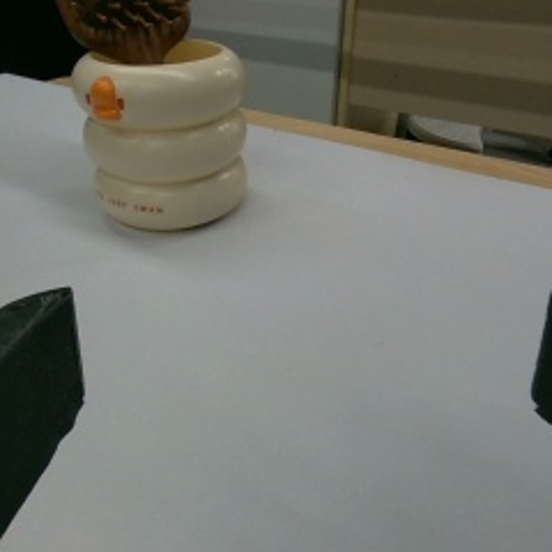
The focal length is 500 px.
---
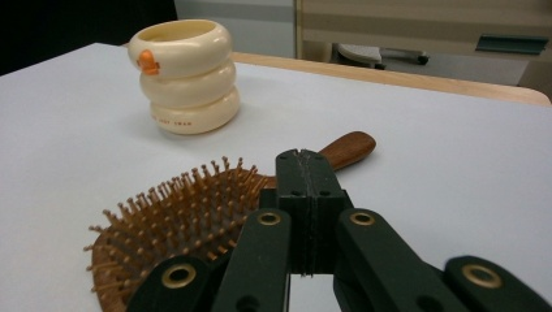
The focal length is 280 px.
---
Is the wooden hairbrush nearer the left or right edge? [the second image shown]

left

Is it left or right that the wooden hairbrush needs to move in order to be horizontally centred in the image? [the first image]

right

